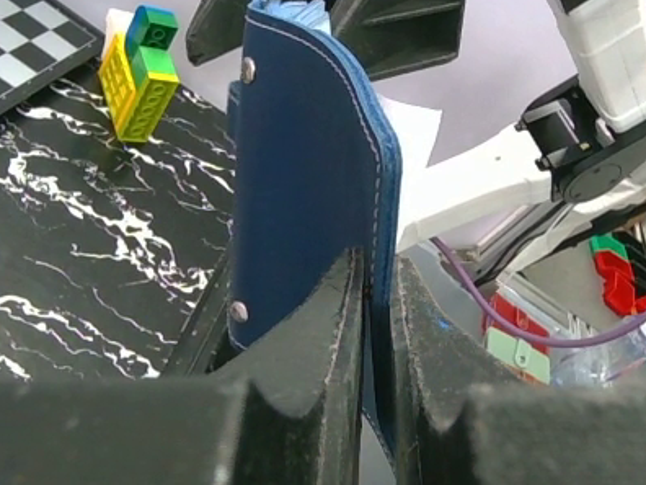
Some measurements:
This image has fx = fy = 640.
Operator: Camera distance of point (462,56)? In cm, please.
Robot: Approx. 74.0cm
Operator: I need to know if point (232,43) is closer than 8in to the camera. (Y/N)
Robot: N
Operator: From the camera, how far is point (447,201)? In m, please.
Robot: Approx. 0.555m
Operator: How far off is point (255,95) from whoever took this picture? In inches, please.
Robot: Approx. 6.3in
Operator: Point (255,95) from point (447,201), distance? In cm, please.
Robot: Approx. 41.6cm
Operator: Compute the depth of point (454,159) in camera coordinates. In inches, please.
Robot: Approx. 22.2in
